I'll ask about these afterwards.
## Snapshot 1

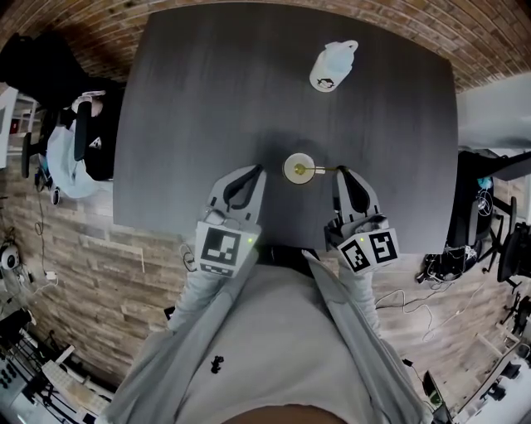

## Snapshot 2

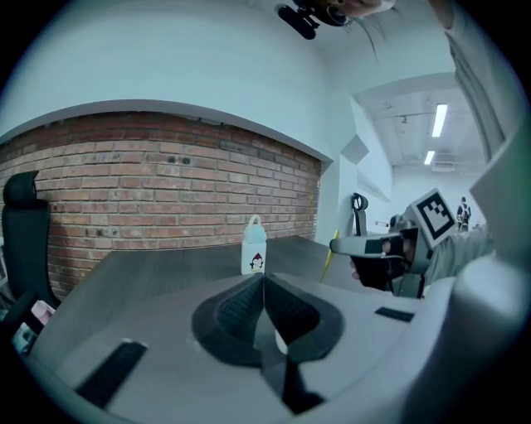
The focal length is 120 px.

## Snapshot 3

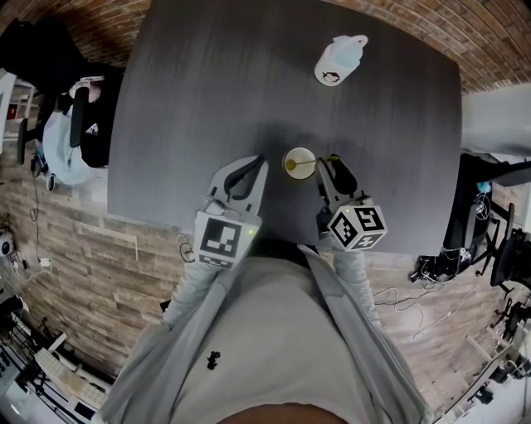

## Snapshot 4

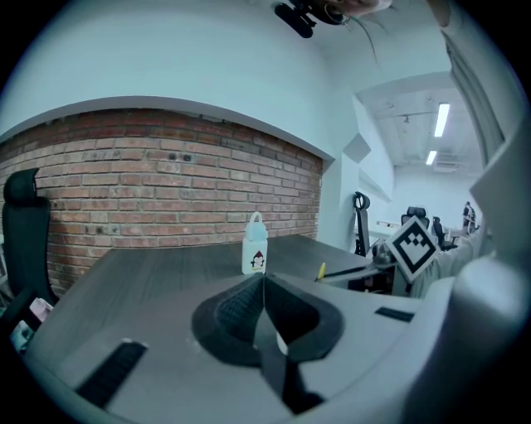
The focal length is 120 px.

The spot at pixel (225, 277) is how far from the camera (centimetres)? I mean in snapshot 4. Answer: About 37.9 cm
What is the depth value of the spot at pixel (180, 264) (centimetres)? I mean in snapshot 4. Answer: About 40.9 cm
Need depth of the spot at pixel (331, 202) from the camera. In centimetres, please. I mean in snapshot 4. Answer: About 101.2 cm
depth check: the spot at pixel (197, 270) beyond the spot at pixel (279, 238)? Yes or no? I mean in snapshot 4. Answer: No
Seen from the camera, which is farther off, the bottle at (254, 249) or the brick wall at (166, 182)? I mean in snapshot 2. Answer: The brick wall
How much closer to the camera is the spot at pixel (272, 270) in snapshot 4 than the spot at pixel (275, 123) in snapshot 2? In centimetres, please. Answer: 16.7 cm
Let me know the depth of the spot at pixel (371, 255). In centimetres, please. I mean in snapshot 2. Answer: About 13.2 cm
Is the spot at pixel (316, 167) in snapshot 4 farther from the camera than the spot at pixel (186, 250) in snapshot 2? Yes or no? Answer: Yes
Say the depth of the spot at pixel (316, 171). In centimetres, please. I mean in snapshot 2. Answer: About 104.7 cm
